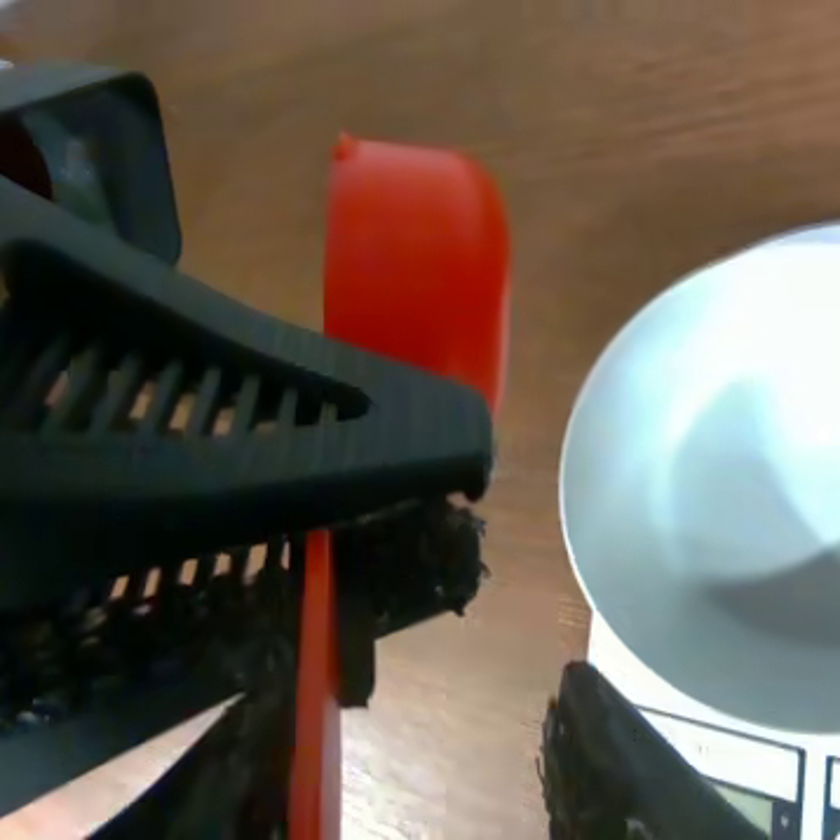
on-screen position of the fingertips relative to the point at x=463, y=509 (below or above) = below
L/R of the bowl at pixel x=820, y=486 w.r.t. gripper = right
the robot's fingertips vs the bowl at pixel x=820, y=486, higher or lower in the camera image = lower
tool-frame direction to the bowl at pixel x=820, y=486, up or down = down
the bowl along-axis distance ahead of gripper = 0.119 m
